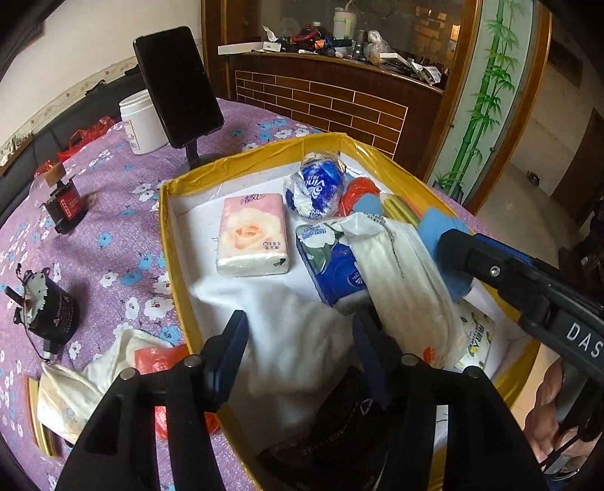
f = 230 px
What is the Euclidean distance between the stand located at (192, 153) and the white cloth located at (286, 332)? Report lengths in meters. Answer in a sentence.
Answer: The actual distance between the stand located at (192, 153) and the white cloth located at (286, 332) is close to 0.270 m.
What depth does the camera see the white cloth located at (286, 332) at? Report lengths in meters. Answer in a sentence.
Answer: From the lens, the white cloth located at (286, 332) is about 0.122 m away.
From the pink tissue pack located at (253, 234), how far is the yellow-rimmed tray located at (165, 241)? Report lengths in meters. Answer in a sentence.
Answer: Measured point to point, the pink tissue pack located at (253, 234) and the yellow-rimmed tray located at (165, 241) are 0.069 m apart.
